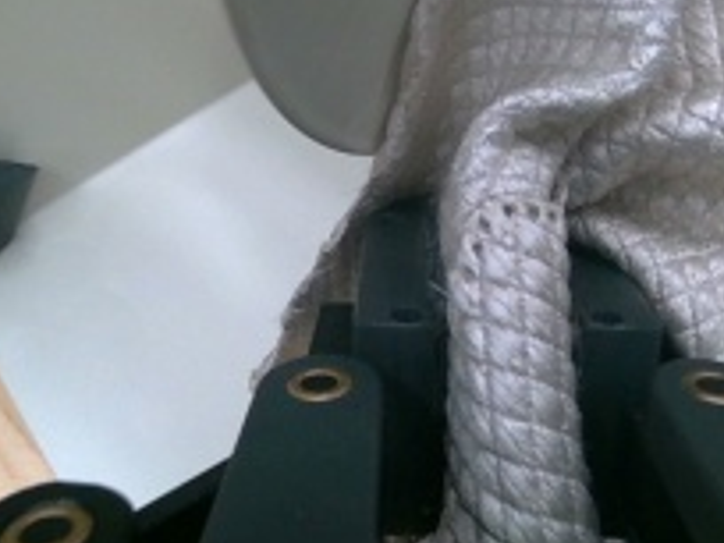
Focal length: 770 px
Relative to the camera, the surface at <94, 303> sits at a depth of 17.4 centimetres.
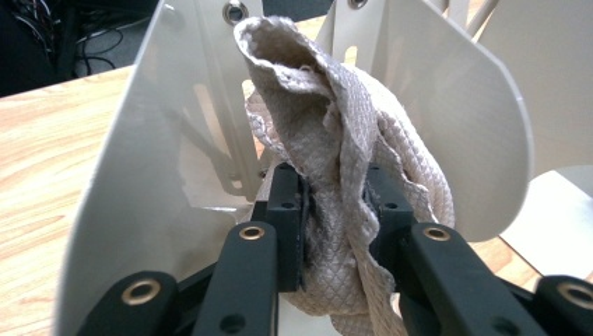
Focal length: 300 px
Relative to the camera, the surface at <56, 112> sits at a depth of 30.2 centimetres.
